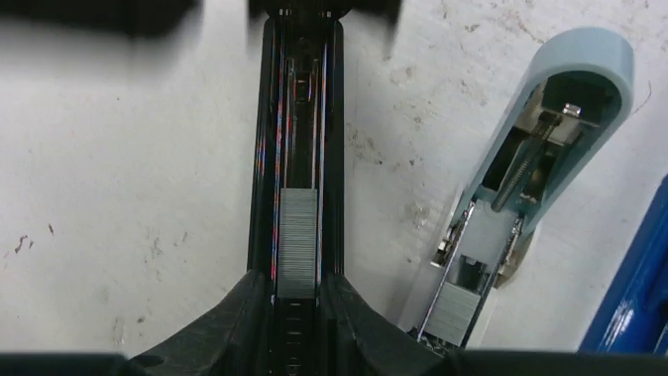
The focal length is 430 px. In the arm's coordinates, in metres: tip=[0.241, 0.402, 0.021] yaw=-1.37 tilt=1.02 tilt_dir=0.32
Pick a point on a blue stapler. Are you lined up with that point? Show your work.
Blue stapler: pixel (660, 317)
Spot straight below the gripper: (294, 271)
Error right in the image ≈ 0.113 m
Error up in the image ≈ -0.015 m
Image right, in the arm's axes = (cos(yaw), sin(yaw)) = (cos(-1.37), sin(-1.37)) = (0.199, -0.980)
Image up, in the arm's axes = (-sin(yaw), cos(yaw)) = (0.980, 0.199)
Move = error right × image right + error up × image up = 0.113 × (0.199, -0.980) + (-0.015) × (0.980, 0.199) = (0.008, -0.114) m
New position = tip + move = (0.241, 0.402) + (0.008, -0.114) = (0.249, 0.288) m
Length of the move = √(0.008² + (-0.114)²) = 0.114 m
Lined up (within 0.02 m)? 0.114 ≥ 0.02, so no
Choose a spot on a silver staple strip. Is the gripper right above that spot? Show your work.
Silver staple strip: pixel (298, 198)
Spot straight below the gripper: (294, 271)
Error right in the image ≈ 0.004 m
Error up in the image ≈ 0.023 m
Image right, in the arm's axes = (cos(yaw), sin(yaw)) = (cos(-1.37), sin(-1.37)) = (0.199, -0.980)
Image up, in the arm's axes = (-sin(yaw), cos(yaw)) = (0.980, 0.199)
Move = error right × image right + error up × image up = 0.004 × (0.199, -0.980) + 0.023 × (0.980, 0.199) = (0.023, 0.001) m
New position = tip + move = (0.241, 0.402) + (0.023, 0.001) = (0.264, 0.403) m
Length of the move = √(0.023² + 0.001²) = 0.023 m
Lined up (within 0.02 m)? 0.023 ≥ 0.02, so no
